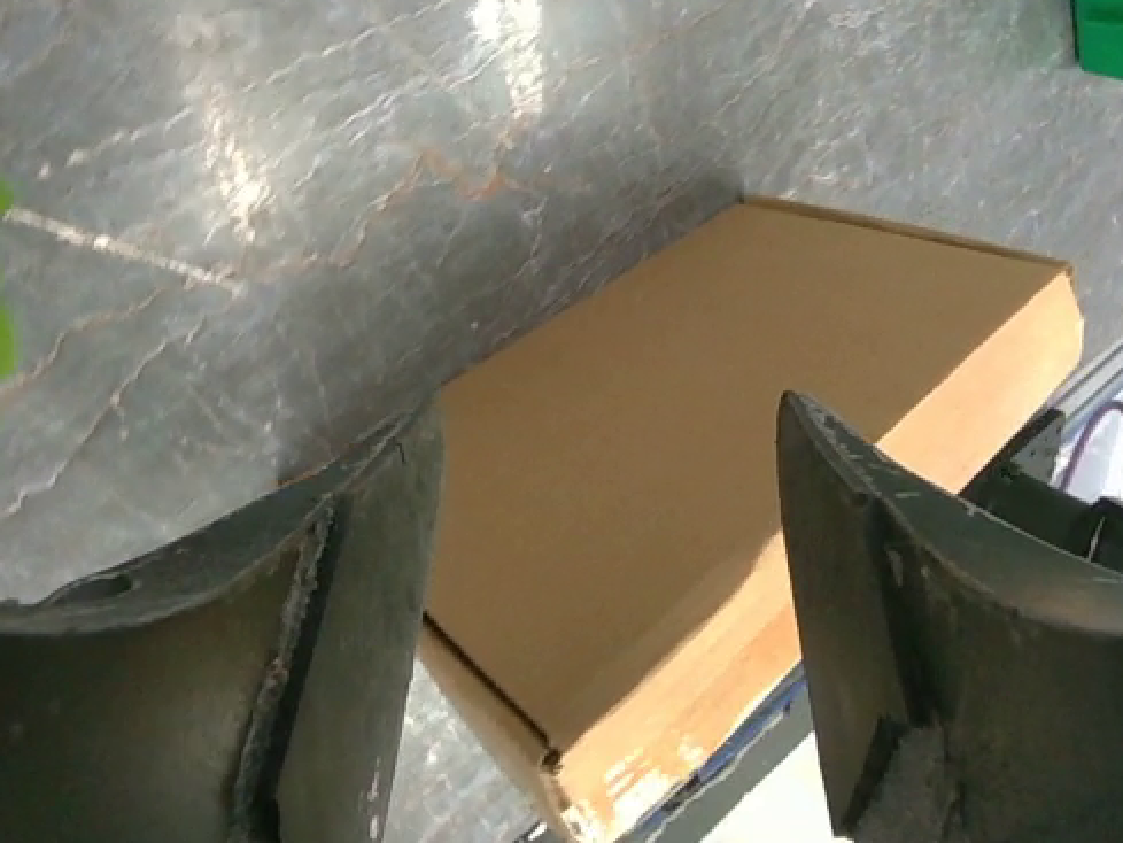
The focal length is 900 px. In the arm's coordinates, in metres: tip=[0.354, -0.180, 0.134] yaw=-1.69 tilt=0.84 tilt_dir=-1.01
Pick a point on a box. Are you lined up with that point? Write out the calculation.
Box: pixel (614, 616)
Spot straight below the gripper: (298, 241)
Gap right in the picture ≈ 0.013 m
Gap up in the picture ≈ -0.059 m
Picture right, in the arm's axes = (cos(yaw), sin(yaw)) = (cos(-1.69), sin(-1.69)) = (-0.119, -0.993)
Picture up, in the arm's axes = (-sin(yaw), cos(yaw)) = (0.993, -0.119)
Move = gap right × picture right + gap up × picture up = 0.013 × (-0.119, -0.993) + (-0.059) × (0.993, -0.119) = (-0.060, -0.006) m
Target = tip + move = (0.354, -0.180) + (-0.060, -0.006) = (0.294, -0.186) m
Distance to move = √((-0.060)² + (-0.006)²) = 0.060 m
Lined up (within 0.02 m)? 0.060 ≥ 0.02, so no
